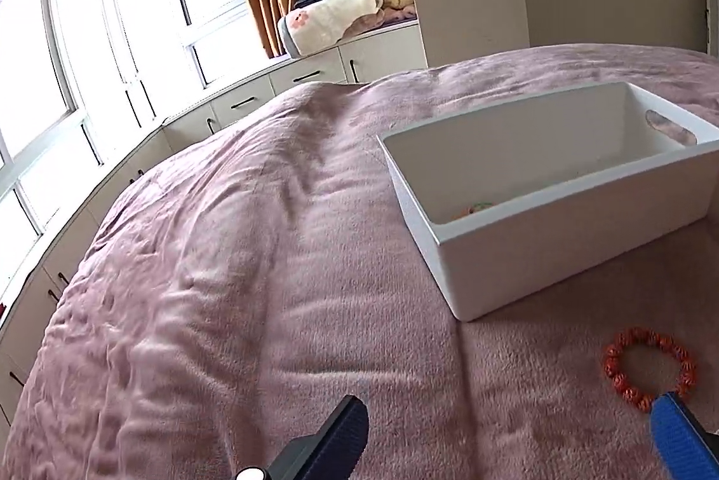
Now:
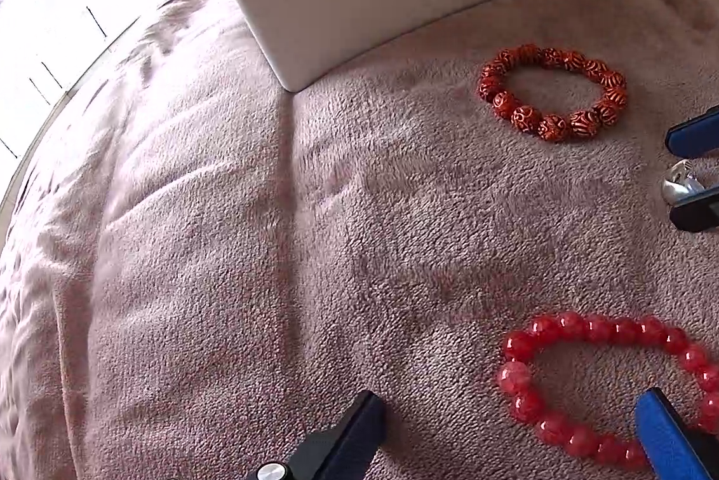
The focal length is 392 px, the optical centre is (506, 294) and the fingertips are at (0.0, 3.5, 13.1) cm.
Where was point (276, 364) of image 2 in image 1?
out of view
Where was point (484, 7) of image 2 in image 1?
[608, 270]
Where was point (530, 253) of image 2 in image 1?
out of view
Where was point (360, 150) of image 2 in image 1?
[528, 405]
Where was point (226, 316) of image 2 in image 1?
out of view
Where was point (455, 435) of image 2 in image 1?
out of view
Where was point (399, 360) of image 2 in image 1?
out of view
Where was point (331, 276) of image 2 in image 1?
out of view
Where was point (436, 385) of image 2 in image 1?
out of view
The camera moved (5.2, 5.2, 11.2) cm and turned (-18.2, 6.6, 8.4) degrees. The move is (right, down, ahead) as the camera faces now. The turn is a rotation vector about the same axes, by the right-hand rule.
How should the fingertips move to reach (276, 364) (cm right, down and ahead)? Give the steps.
Same point in image 1: out of view, so can't triangulate
Depth by eye ~ 11.8 cm
Right of the camera ~ -8.0 cm
Down from the camera ~ 2.5 cm
From the fingertips = (right, down, depth) - fingertips = (-8.0, 2.5, 11.8) - (0.0, 3.5, 13.1) = (-8.0, -1.0, -1.3) cm
Between the fingers? no
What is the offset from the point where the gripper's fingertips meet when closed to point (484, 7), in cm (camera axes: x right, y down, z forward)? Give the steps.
Same point in image 1: (608, 270)
Lens distortion: too large to triangulate
Depth by eye ~ 20.2 cm
Right of the camera ~ -1.4 cm
Down from the camera ~ -18.4 cm
From the fingertips = (right, down, depth) - fingertips = (-1.4, -18.4, 20.2) - (0.0, 3.5, 13.1) = (-1.4, -21.9, 7.1) cm
Between the fingers? no
